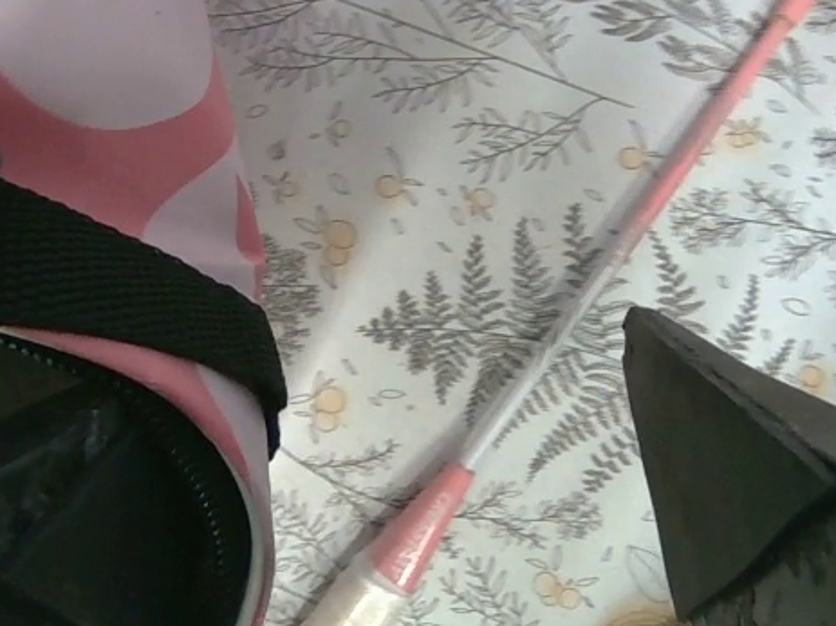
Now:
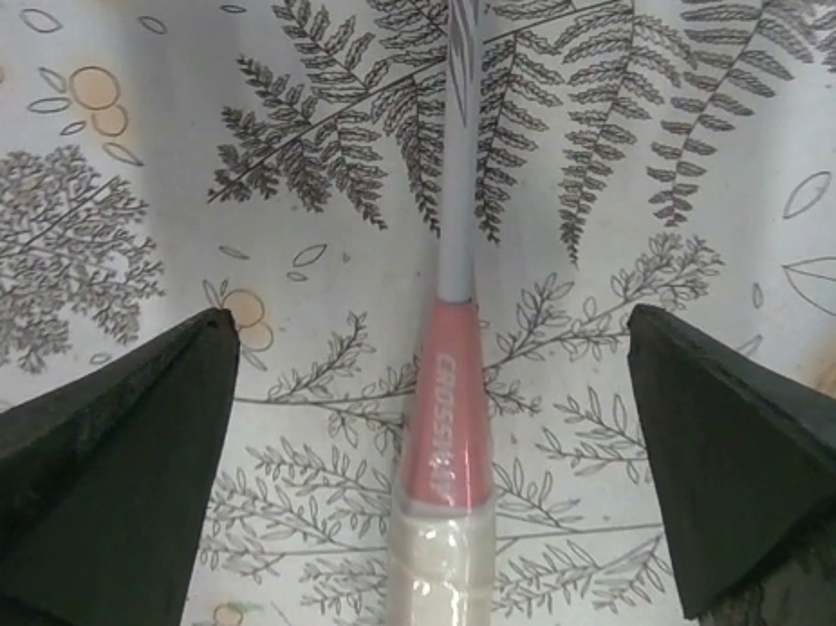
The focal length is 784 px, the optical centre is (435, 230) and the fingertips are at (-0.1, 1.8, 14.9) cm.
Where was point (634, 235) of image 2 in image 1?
[566, 485]
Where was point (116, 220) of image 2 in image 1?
[295, 308]
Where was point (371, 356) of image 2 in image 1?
[384, 471]
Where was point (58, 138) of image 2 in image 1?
[298, 244]
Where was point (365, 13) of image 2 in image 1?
[508, 293]
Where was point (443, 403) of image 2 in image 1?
[429, 521]
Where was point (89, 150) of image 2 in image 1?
[310, 262]
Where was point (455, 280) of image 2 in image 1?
[475, 456]
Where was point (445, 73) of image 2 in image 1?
[530, 347]
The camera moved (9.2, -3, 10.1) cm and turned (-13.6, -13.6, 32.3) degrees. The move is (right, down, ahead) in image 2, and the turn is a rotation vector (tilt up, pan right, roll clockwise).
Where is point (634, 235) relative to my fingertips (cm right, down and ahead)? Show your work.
Match in image 1: (566, 485)
Lens distortion: small
Corrected for the turn = (566, 485) rotated by (13.6, 13.6, -32.3) degrees = (825, 146)
Disparity in x = 825 - 634 = 191 px
Pixels from centre = 825 - 435 = 390 px
Depth = (focal length × move right - pixels from centre × move ahead) / disparity = (784 × 9.2 - 390 × 10.1) / 191 = (7212.8 - 3939) / 191 = 3273.8 / 191 = 17.1 cm
Right of the camera = (x - centre x) × depth / focal length = (634 - 435) × 17.1 / 784 = 4.3 cm
Down from the camera = (y - centre y) × depth / focal length = (235 - 230) × 17.1 / 784 = 0.1 cm
Offset = (right, down, depth) - fingertips = (4.3, 0.1, 17.1) - (-0.1, 1.8, 14.9) = (4.4, -1.7, 2.2) cm
Is that point where the fingertips would close? no
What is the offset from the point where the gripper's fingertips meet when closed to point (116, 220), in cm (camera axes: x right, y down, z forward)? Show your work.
Match in image 1: (295, 308)
Lens distortion: small
Corrected for the turn = (295, 308) rotated by (13.6, 13.6, -32.3) degrees = (485, 141)
Disparity in x = 485 - 116 = 369 px
Pixels from centre = 485 - 435 = 50 px
Depth = (focal length × move right - pixels from centre × move ahead) / disparity = (784 × 9.2 - 50 × 10.1) / 369 = (7212.8 - 505) / 369 = 6707.8 / 369 = 18.2 cm
Right of the camera = (x - centre x) × depth / focal length = (116 - 435) × 18.2 / 784 = -7.4 cm
Down from the camera = (y - centre y) × depth / focal length = (220 - 230) × 18.2 / 784 = -0.2 cm
Offset = (right, down, depth) - fingertips = (-7.4, -0.2, 18.2) - (-0.1, 1.8, 14.9) = (-7.3, -2.0, 3.3) cm
Is that point where the fingertips would close? no
